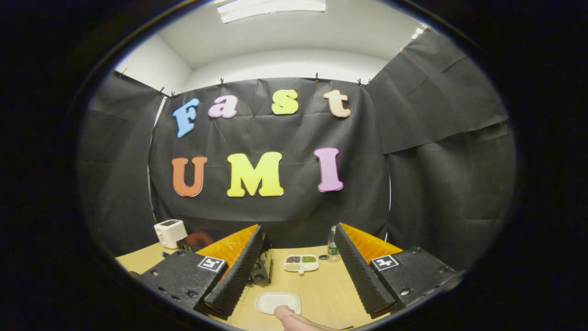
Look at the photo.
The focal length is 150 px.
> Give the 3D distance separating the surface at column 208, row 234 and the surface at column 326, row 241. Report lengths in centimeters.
79.2
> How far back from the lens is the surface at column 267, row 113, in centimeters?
97.6
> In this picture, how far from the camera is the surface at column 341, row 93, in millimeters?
1031
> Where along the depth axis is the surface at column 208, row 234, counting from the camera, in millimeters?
764
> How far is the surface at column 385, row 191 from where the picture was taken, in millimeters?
892
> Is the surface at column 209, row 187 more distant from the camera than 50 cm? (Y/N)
Y
